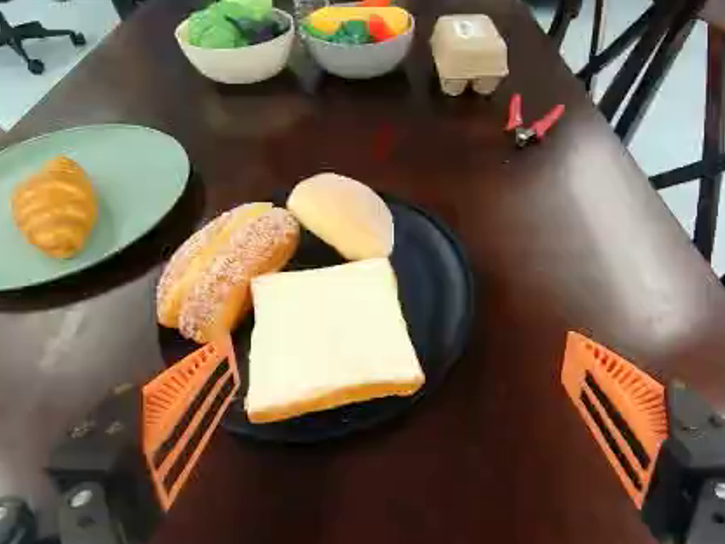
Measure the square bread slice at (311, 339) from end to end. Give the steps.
Real span ≈ 10.6 cm
Endpoints: (252, 351), (404, 321)
Apparent span = √((404 − 252)² + (351 − 321)²) = 155 px
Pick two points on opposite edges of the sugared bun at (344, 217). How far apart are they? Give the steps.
Real span ≈ 6.1 cm
Endpoints: (326, 243), (367, 187)
Apparent span = √((367 − 326)² + (243 − 187)²) = 69 px
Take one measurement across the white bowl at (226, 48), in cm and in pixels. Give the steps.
Real span ≈ 14.9 cm
Endpoints: (183, 52), (291, 44)
Apparent span = √((291 − 183)² + (52 − 44)²) = 108 px
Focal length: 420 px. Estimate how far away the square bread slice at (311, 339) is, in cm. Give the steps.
Depth = focal length × real span ÷ apparent span = 420 × 10.6 ÷ 155 = 28.7 cm
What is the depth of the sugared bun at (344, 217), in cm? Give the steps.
Depth = focal length × real span ÷ apparent span = 420 × 6.1 ÷ 69 = 37.1 cm
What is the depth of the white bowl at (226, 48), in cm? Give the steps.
Depth = focal length × real span ÷ apparent span = 420 × 14.9 ÷ 108 = 57.9 cm
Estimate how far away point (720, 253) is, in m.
1.384
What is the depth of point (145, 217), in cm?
41.9
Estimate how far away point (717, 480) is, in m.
0.110
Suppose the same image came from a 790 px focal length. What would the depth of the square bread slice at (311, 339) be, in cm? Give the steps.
Depth = focal length × real span ÷ apparent span = 790 × 10.6 ÷ 155 = 54.0 cm
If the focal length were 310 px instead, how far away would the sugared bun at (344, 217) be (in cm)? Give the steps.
Depth = focal length × real span ÷ apparent span = 310 × 6.1 ÷ 69 = 27.4 cm
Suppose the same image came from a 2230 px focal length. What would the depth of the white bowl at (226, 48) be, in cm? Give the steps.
Depth = focal length × real span ÷ apparent span = 2230 × 14.9 ÷ 108 = 307.7 cm
